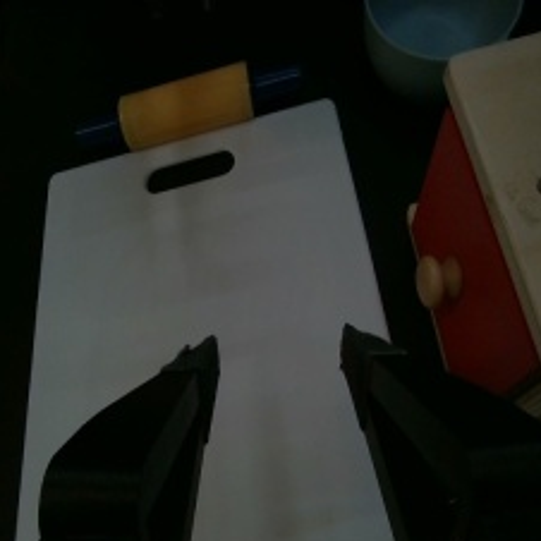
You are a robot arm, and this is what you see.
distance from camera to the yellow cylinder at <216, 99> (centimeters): 31
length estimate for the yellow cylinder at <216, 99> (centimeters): 11
